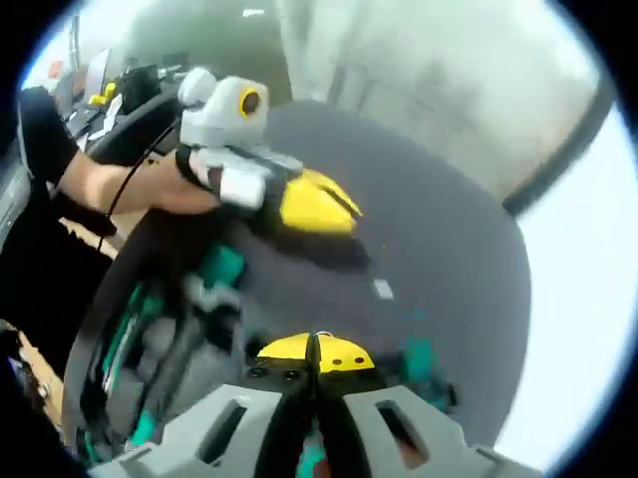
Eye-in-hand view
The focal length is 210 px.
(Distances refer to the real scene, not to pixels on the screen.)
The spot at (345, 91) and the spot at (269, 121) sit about 28 centimetres from each other.
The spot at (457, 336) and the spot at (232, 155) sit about 32 centimetres from each other.
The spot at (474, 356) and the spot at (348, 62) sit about 66 centimetres from each other.
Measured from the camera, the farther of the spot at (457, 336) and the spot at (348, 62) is the spot at (348, 62).
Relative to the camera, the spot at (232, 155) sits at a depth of 15 centimetres.
